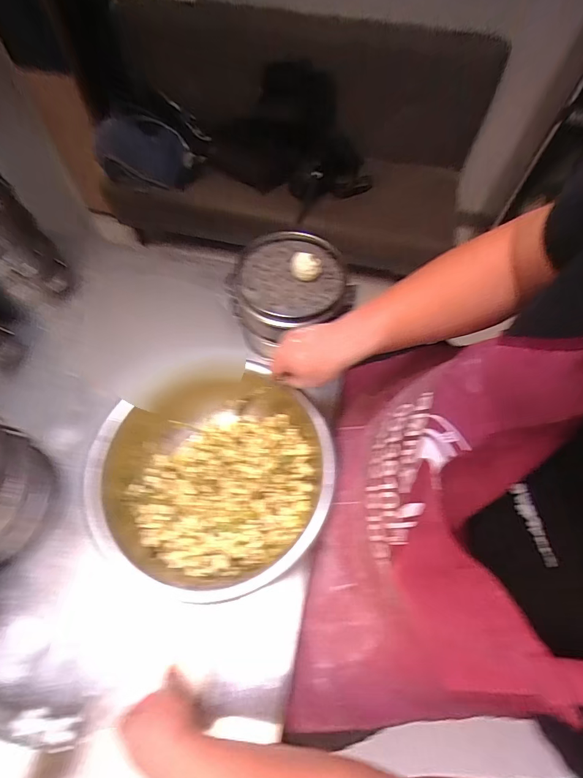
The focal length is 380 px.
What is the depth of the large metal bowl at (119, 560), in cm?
56.8
